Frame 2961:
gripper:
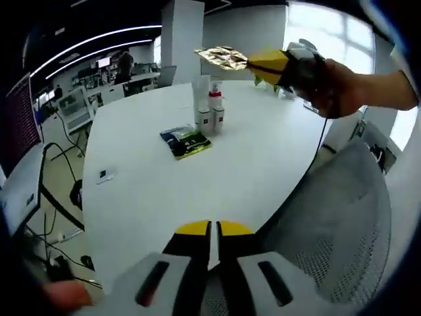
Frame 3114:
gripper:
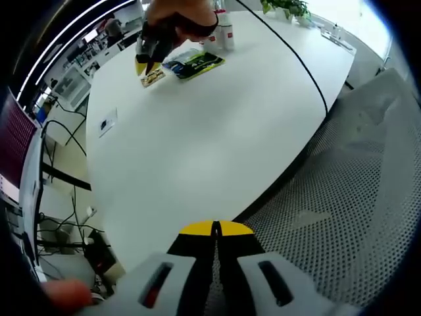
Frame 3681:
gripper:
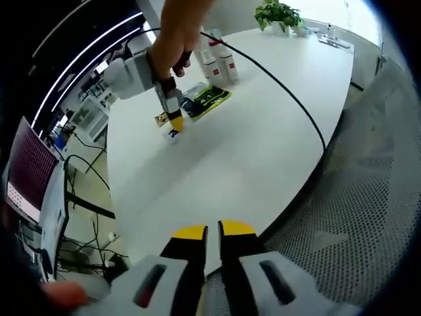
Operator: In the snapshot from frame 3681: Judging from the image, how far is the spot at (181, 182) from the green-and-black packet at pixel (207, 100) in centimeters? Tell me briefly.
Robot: Approximately 21.7 cm.
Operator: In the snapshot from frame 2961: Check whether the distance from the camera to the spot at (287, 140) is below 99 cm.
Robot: yep
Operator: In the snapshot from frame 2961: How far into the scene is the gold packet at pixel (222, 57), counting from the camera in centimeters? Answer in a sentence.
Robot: The depth is 12.0 cm.
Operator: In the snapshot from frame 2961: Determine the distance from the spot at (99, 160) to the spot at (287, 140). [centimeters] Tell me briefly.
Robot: roughly 64.7 cm
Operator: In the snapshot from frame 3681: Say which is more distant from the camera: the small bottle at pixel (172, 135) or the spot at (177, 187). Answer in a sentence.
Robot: The small bottle at pixel (172, 135), it's more distant.
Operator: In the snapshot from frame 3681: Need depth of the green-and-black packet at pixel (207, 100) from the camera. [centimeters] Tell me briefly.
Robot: 33.3 cm or so.
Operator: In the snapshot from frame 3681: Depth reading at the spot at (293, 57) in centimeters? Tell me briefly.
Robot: Depth: 37.4 cm.
